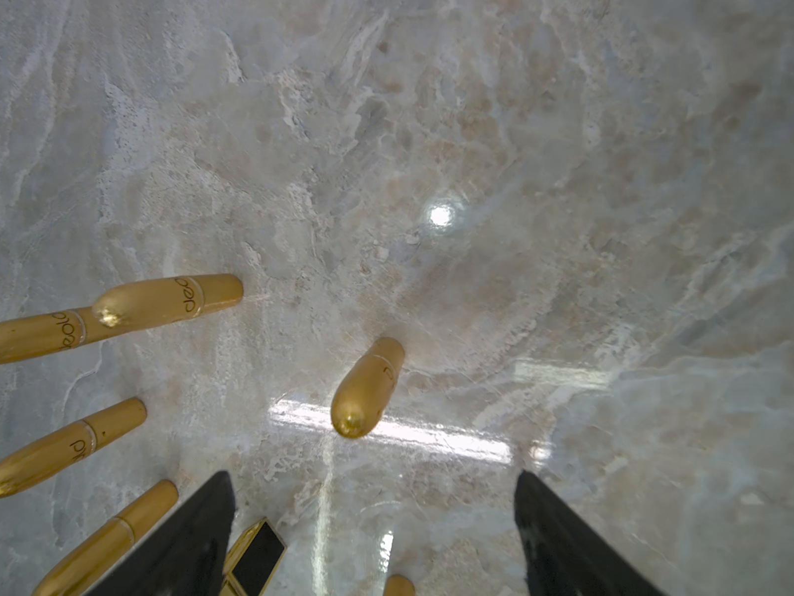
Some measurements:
The fingertips would come level with the gold lipstick tube located at (50, 454) after a forward move of 5.2 centimetres.
Measured sideways from the fingers, the position of the gold lipstick tube located at (50, 454) is 16.5 centimetres left.
